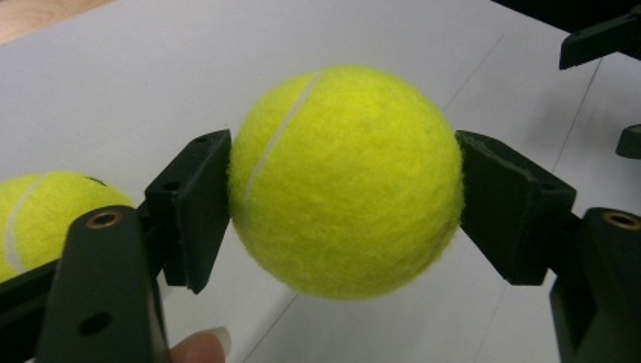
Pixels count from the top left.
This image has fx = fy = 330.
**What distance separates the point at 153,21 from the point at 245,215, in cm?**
roughly 28.2 cm

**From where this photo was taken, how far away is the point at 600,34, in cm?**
roughly 21.8 cm

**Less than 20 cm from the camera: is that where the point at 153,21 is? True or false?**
false

